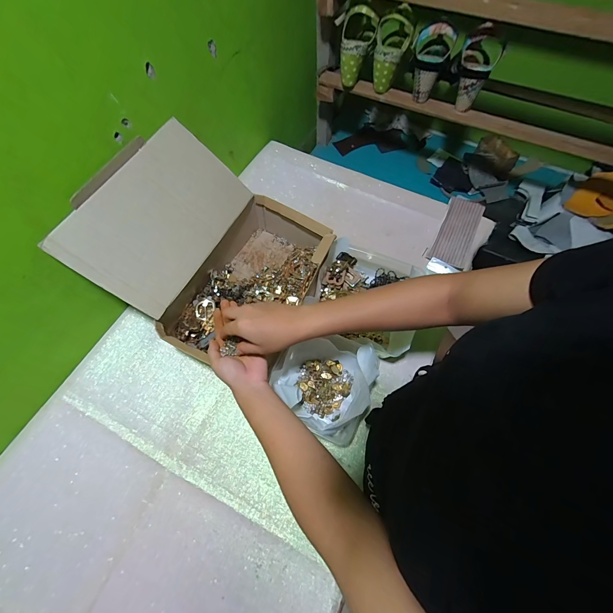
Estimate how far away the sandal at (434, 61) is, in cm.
67.0
